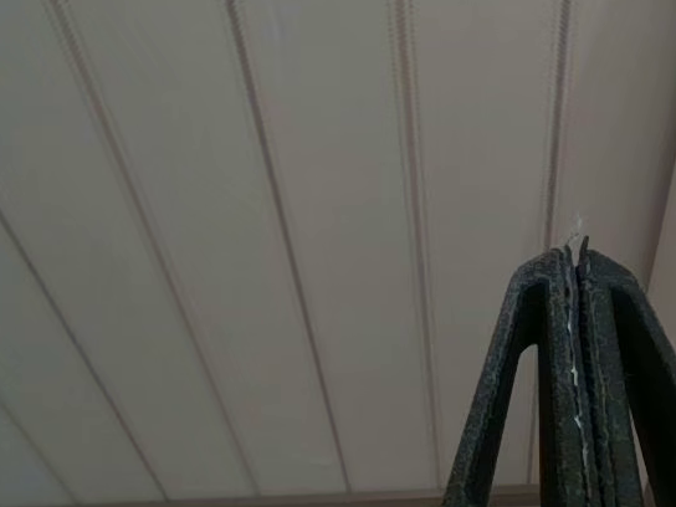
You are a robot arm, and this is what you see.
Operator: Estimate the camera's range to the surface at [267, 501]. Reply in plain English.
Robot: The depth is 1114 millimeters.
Operator: Estimate the camera's range to the surface at [292, 372]. Reply in plain English.
Robot: The depth is 923 millimeters.
Operator: Estimate the camera's range to the surface at [467, 111]. Reply in plain English.
Robot: The depth is 668 millimeters.
